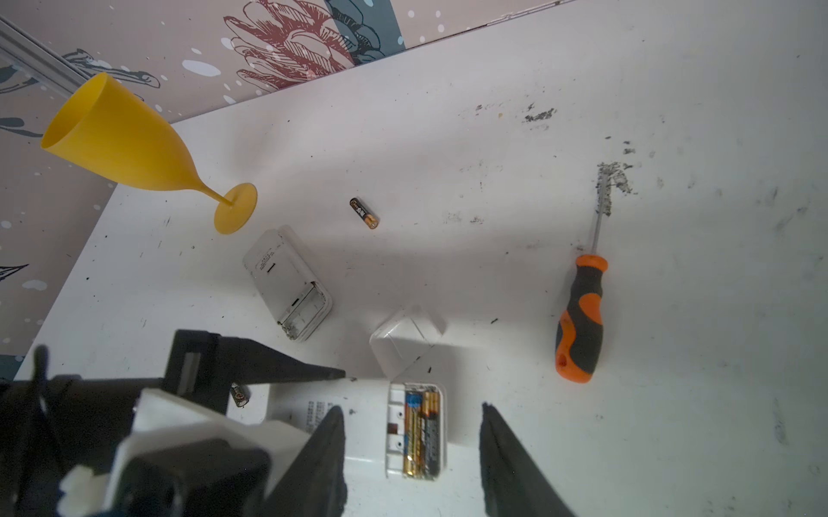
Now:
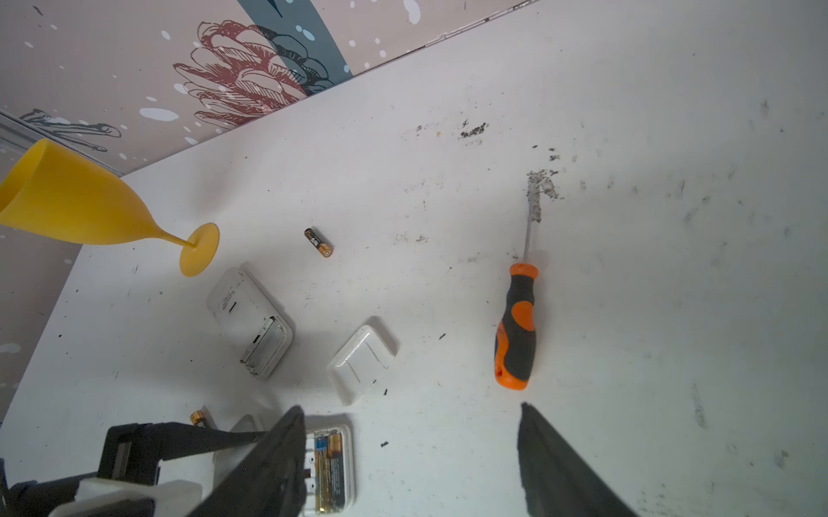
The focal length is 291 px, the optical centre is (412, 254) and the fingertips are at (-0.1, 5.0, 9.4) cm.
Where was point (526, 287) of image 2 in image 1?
[594, 279]
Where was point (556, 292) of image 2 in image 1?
[623, 288]
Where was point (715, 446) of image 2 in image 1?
[794, 465]
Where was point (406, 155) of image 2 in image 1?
[464, 134]
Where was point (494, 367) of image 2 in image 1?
[556, 357]
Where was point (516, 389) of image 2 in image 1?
[578, 381]
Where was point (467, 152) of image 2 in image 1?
[532, 137]
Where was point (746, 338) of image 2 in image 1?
out of view
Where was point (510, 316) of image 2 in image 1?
[578, 307]
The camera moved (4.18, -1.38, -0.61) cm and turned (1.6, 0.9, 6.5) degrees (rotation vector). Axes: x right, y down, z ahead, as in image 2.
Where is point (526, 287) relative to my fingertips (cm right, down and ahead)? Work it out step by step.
Same point in image 1: (594, 279)
Lens distortion: small
Corrected for the turn = (594, 279) rotated by (-1.6, -0.9, -6.5) degrees = (590, 267)
Shift in x = 590 − 526 = 64 px
Pixels from centre = 590 − 412 = 178 px
Depth = (focal length × move right − pixels from centre × move ahead) ÷ shift = (291 × 4.18 − 178 × (-0.61)) ÷ 64 = (1216.38 − (-108.58)) ÷ 64 = 1324.96 ÷ 64 = 20.7 cm
Right of the camera ≈ 8.1 cm
Down from the camera ≈ 2.2 cm
From the fingertips = (right, down, depth) − fingertips = (8.1, 2.2, 20.7) − (-0.1, 5.0, 9.4) = (8.2, -2.8, 11.3) cm
Would the fingertips close on that exact spot? no
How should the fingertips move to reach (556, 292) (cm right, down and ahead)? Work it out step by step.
Same point in image 1: (623, 288)
Lens distortion: small
Corrected for the turn = (623, 288) rotated by (-1.6, -0.9, -6.5) degrees = (620, 272)
Shift in x = 620 − 556 = 64 px
Pixels from centre = 620 − 412 = 208 px
Depth = (focal length × move right − pixels from centre × move ahead) ÷ shift = (291 × 4.18 − 208 × (-0.61)) ÷ 64 = (1216.38 − (-126.88)) ÷ 64 = 1343.26 ÷ 64 = 21.0 cm
Right of the camera ≈ 10.4 cm
Down from the camera ≈ 2.6 cm
From the fingertips = (right, down, depth) − fingertips = (10.4, 2.6, 21.0) − (-0.1, 5.0, 9.4) = (10.5, -2.4, 11.6) cm
Would the fingertips close on that exact spot? no
